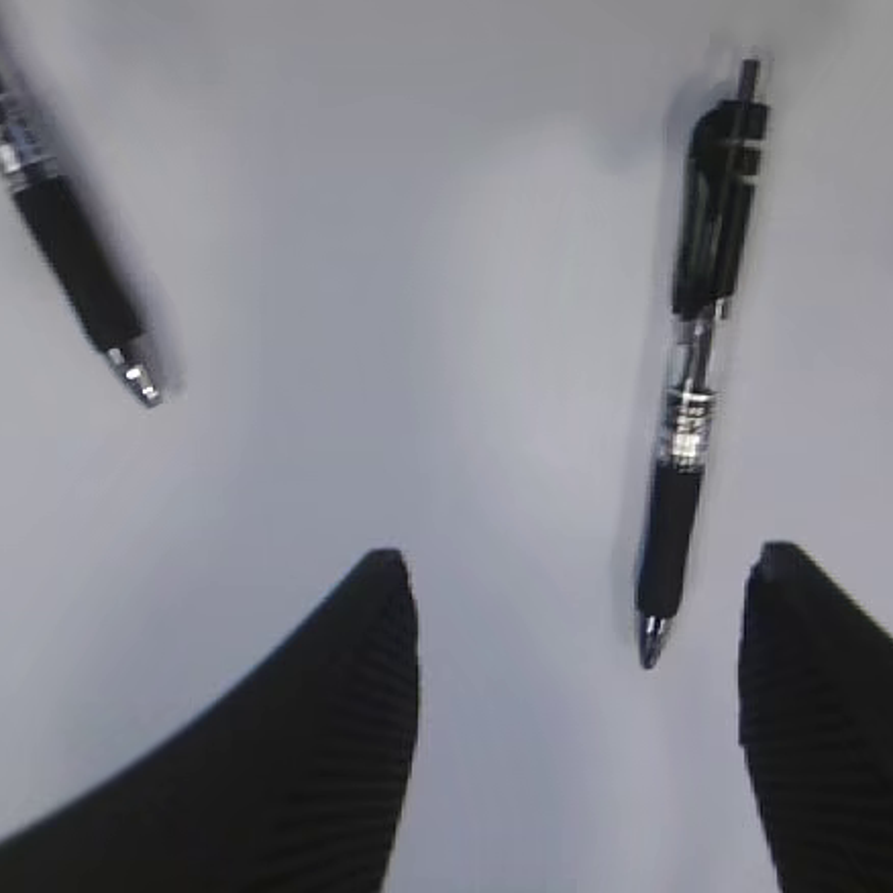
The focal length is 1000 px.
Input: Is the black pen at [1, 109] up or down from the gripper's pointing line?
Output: up
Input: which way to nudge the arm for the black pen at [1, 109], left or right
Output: left
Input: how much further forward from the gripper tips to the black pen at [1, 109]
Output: approx. 0.119 meters
